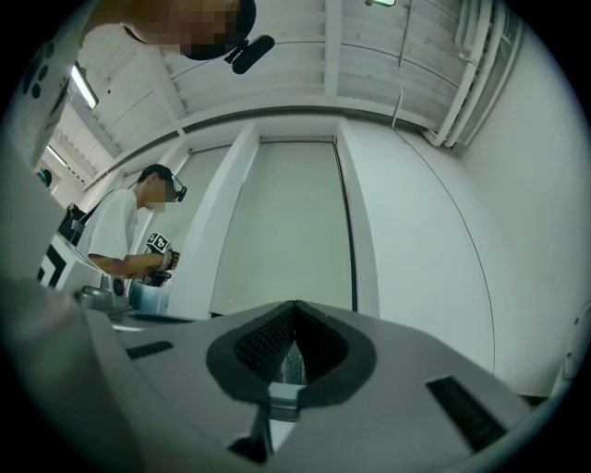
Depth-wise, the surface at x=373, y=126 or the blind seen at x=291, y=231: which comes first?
blind seen at x=291, y=231
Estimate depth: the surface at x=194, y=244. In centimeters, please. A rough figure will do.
53
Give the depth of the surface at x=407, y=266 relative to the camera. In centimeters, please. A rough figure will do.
47
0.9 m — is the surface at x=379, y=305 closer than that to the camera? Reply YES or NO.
YES
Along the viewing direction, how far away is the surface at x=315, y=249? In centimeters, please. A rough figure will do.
72
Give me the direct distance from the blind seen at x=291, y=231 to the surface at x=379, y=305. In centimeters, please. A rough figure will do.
55
